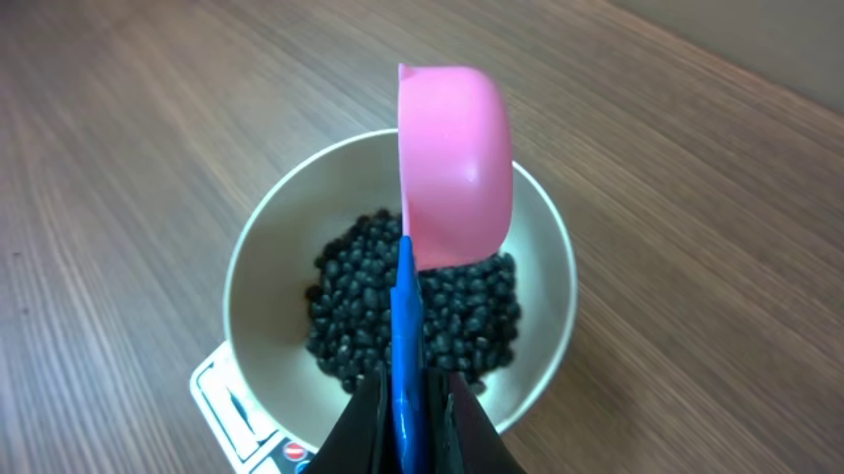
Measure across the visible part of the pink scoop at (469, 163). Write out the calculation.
True span ≈ 3.1 cm
Opposite edges: (400, 167), (510, 161)
Apparent span = √((510 - 400)² + (167 - 161)²) = 110 px
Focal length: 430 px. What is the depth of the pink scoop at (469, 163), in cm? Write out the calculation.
Depth = focal length × true span / apparent span = 430 × 3.1 / 110 = 12.1 cm
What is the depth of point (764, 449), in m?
0.233
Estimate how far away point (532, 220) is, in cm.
21.7
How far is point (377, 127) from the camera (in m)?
0.373
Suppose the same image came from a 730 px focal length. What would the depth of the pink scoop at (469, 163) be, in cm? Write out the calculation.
Depth = focal length × true span / apparent span = 730 × 3.1 / 110 = 20.6 cm
